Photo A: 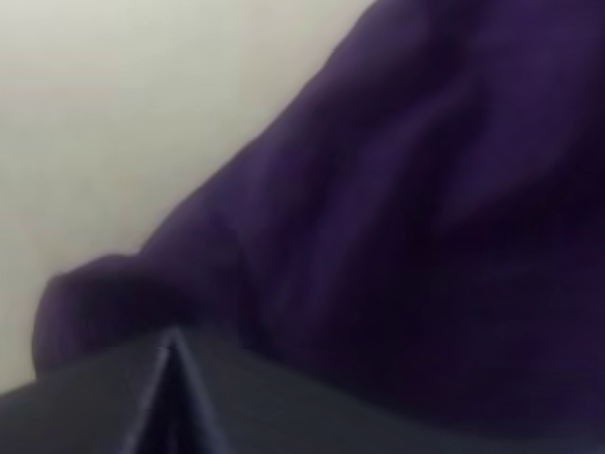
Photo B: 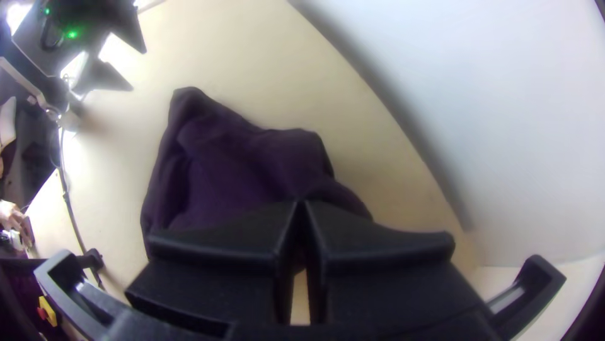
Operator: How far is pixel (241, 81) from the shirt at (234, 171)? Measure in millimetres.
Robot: ~209 millimeters.
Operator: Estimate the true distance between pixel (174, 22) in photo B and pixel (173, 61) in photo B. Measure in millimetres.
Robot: ~160 millimeters.
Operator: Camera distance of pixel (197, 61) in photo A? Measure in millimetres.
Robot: ~187 millimeters.
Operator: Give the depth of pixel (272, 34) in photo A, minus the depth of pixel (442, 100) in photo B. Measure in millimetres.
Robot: -319 millimeters.
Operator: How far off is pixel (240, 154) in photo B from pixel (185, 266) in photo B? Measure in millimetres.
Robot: ~296 millimeters.
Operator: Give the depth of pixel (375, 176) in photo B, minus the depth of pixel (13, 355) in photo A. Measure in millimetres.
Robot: 244 millimeters.
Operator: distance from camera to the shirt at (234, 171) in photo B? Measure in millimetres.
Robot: ~308 millimeters.
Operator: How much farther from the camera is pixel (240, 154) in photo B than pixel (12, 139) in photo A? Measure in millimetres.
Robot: 144 millimeters.
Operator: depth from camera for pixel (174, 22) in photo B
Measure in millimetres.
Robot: ~448 millimeters.
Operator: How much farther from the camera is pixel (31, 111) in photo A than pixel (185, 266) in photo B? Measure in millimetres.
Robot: 145 millimeters.
